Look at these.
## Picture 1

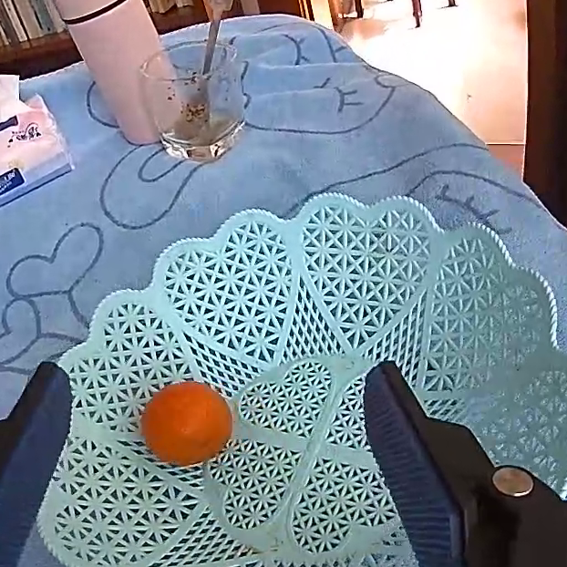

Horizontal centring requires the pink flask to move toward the right.
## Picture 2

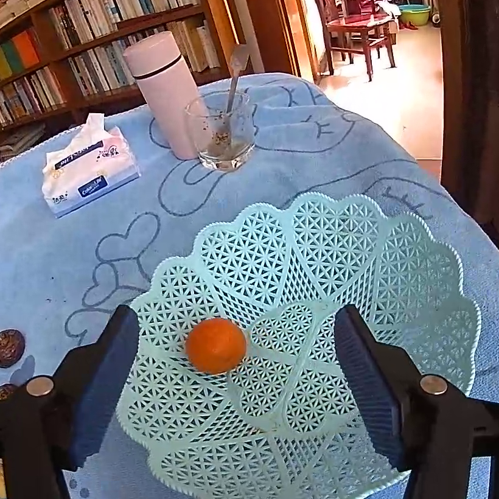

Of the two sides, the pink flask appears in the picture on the left.
